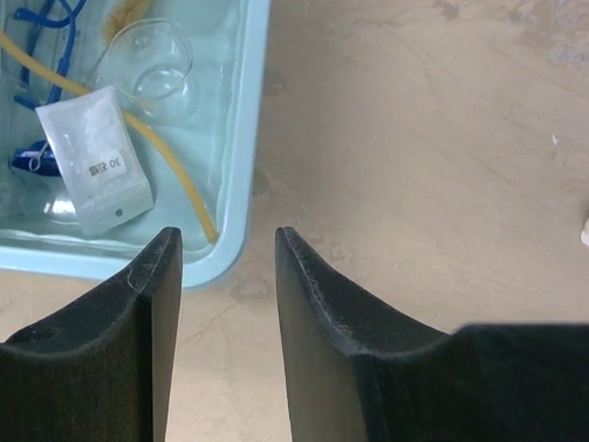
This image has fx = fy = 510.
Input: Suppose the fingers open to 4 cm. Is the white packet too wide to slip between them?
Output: yes
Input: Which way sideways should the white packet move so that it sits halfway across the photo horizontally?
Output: right
